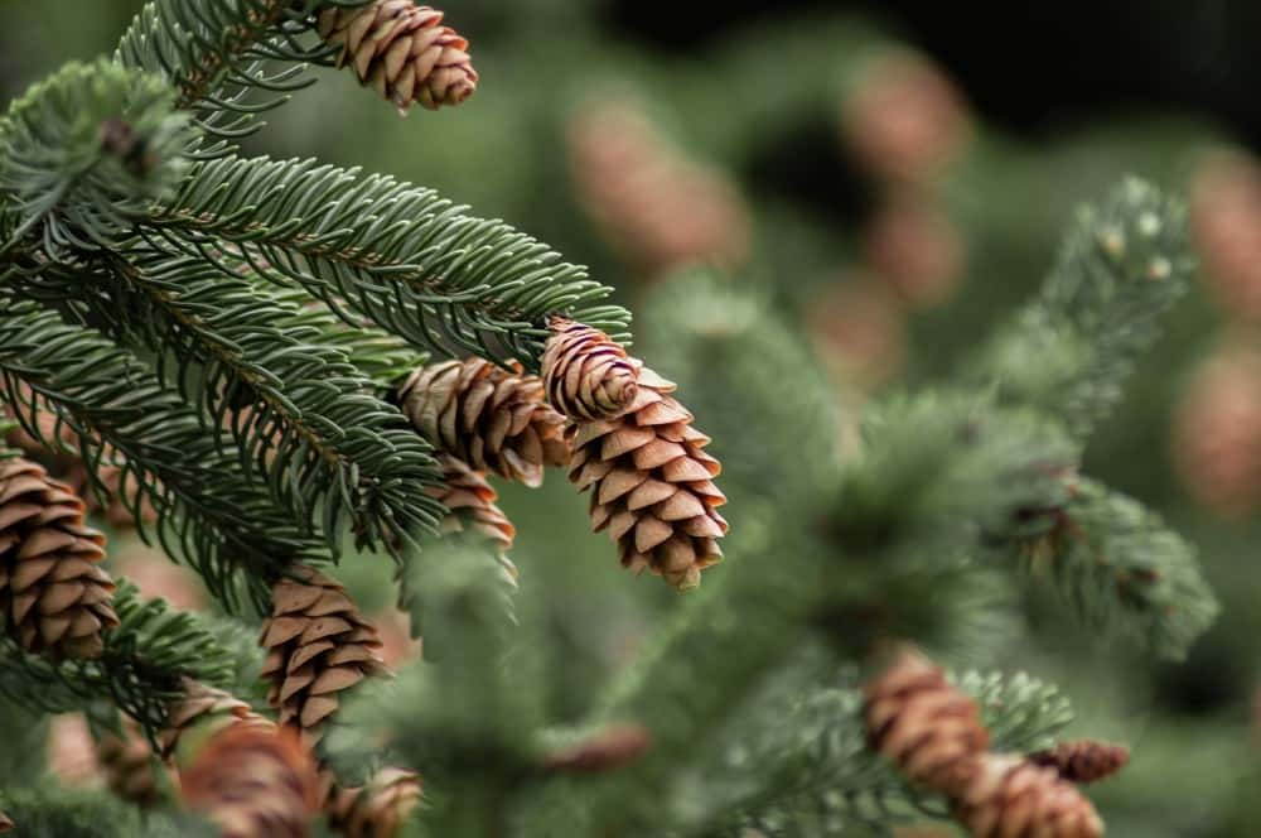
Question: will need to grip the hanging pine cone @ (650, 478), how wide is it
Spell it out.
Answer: two centimetres

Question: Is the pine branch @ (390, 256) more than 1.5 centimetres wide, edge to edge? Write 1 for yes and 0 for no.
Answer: 1

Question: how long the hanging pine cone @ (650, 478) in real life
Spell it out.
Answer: five centimetres

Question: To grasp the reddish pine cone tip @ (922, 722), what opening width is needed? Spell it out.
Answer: two centimetres

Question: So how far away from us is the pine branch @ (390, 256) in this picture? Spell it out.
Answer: forty-one centimetres

